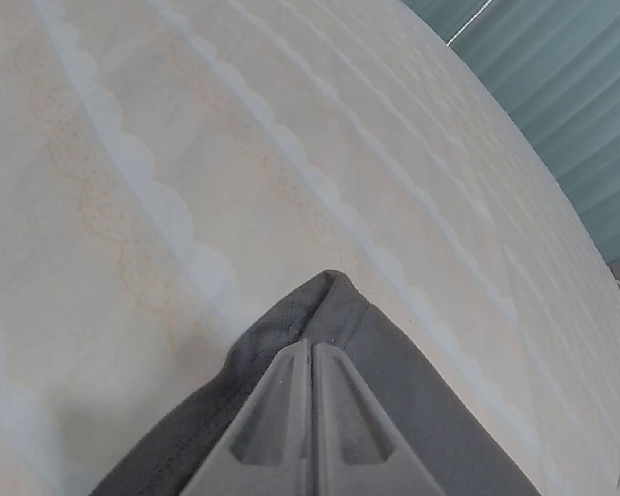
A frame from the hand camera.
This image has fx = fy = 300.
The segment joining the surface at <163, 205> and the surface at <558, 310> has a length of 411 mm.
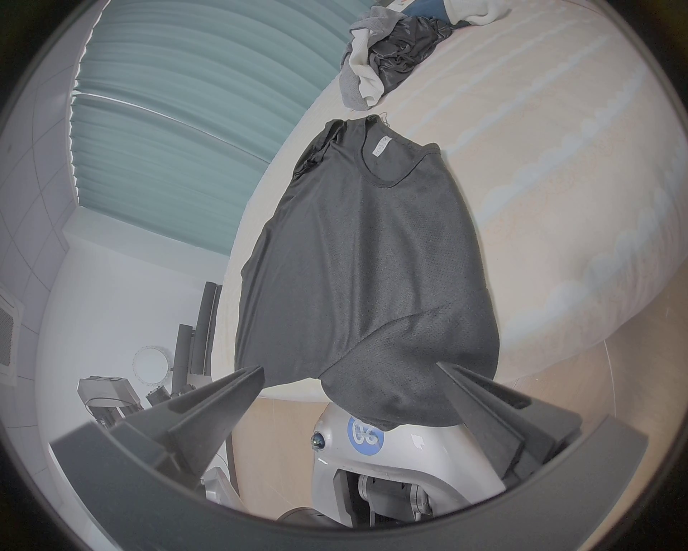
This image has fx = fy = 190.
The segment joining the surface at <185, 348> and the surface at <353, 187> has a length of 2598 mm.
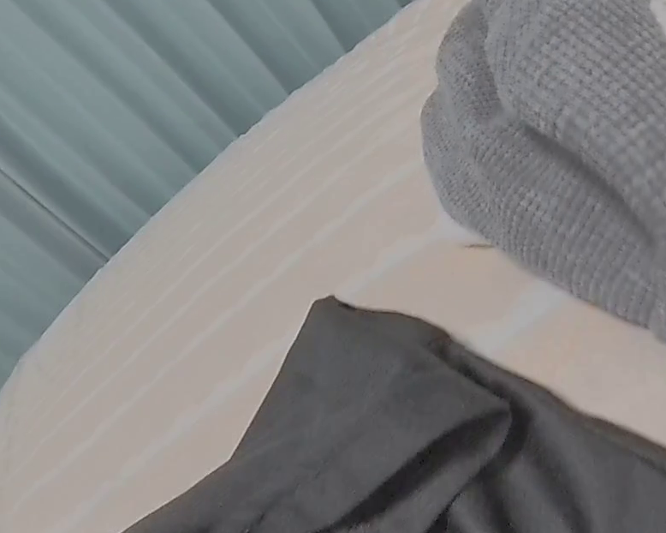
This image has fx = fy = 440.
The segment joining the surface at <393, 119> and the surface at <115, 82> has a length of 1191 mm.
